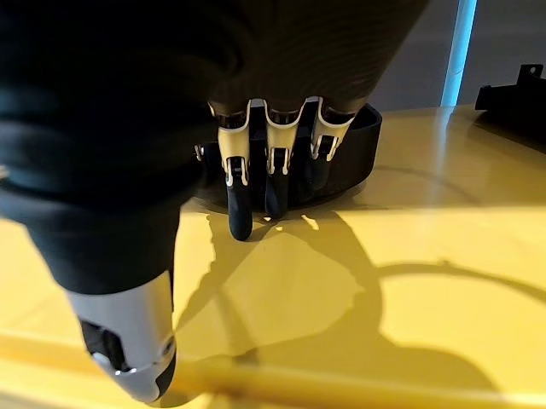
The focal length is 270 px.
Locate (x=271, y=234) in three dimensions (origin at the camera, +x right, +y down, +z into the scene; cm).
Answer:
(0.7, 1.1, 17.0)

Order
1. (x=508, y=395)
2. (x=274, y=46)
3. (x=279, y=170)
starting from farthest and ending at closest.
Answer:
(x=279, y=170) → (x=508, y=395) → (x=274, y=46)

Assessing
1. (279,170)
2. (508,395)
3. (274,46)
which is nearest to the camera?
(274,46)

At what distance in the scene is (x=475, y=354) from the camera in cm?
11.1

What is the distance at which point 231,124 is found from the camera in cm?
12.1

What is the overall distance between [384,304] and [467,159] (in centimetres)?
20.2

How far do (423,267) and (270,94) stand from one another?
0.125m

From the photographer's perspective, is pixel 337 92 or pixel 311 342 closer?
pixel 337 92

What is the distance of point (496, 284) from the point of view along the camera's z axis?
5.39 inches

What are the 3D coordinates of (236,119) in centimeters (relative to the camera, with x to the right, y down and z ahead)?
(-1.0, -4.3, 11.9)

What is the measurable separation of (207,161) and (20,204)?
0.386 feet

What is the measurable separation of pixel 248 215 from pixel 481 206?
16.0 cm

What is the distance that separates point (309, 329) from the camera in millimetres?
125

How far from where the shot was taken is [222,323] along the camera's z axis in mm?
125

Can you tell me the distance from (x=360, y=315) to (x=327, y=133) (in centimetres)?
9.0

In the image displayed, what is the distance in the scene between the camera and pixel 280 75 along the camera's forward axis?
0.076 meters

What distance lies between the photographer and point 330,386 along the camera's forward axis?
0.347 feet

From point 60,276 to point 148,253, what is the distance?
21 millimetres

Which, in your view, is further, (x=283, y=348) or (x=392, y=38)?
(x=283, y=348)

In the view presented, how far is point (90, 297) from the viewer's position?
0.214 feet

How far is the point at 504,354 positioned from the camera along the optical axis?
0.359 feet

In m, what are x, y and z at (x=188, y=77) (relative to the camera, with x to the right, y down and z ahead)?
(-0.014, -0.028, 0.053)

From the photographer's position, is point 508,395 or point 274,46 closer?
point 274,46
